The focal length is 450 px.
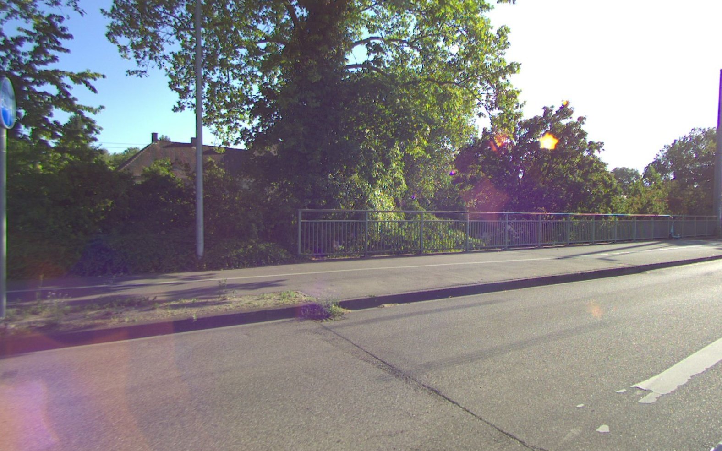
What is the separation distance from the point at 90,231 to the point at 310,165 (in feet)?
18.2

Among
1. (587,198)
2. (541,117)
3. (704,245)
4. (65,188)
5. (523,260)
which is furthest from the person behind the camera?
(541,117)

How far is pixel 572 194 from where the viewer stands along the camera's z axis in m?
29.6

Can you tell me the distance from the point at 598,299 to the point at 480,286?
2.13 metres

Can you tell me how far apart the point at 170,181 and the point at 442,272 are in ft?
23.6

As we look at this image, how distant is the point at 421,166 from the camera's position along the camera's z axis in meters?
37.6

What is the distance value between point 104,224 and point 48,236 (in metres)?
1.15

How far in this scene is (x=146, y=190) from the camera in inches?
462

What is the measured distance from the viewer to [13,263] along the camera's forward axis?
8.78m

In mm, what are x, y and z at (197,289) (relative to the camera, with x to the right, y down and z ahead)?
(-2834, 1070, 7967)

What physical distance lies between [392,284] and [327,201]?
6.56 m

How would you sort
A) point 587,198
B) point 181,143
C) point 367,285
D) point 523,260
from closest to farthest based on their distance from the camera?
point 367,285, point 523,260, point 587,198, point 181,143

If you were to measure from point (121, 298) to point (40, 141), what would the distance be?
7.95 metres

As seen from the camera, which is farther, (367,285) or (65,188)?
(65,188)

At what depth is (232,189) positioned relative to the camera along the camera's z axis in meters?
14.0

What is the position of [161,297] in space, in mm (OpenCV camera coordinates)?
(-3184, 1097, 7318)

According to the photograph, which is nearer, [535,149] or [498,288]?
[498,288]

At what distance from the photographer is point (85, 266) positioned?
30.1 ft

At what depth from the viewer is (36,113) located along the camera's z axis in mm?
13127

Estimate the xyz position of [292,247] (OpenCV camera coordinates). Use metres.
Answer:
(-1.85, 0.58, 12.29)

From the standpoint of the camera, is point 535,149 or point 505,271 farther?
point 535,149

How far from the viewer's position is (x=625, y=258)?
44.2 feet

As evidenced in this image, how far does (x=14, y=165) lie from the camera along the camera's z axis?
1031cm
